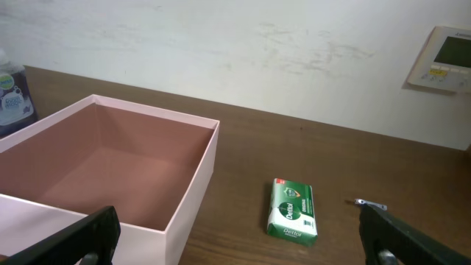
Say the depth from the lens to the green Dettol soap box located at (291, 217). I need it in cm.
Around 29.0 cm.
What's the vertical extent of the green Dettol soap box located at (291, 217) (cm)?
Its top is 2.8 cm up.
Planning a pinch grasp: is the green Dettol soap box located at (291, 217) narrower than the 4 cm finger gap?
Nope.
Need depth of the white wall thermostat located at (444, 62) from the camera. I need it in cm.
51.3 cm, roughly.
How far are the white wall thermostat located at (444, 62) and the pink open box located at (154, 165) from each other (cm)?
~63.1 cm
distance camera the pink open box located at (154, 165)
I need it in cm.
Somewhere near 37.3 cm.
